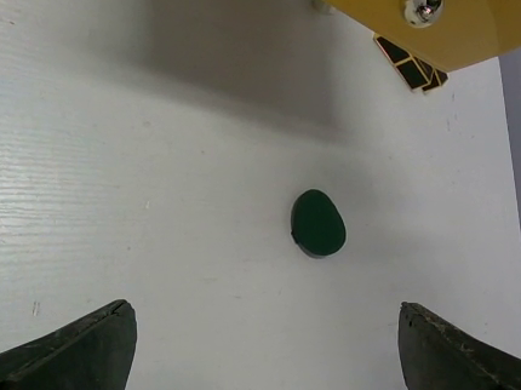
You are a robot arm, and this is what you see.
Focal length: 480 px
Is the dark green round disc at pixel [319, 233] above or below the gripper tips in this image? above
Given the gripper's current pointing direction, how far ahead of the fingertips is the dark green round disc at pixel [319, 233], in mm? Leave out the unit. 167
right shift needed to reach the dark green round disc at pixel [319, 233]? yes
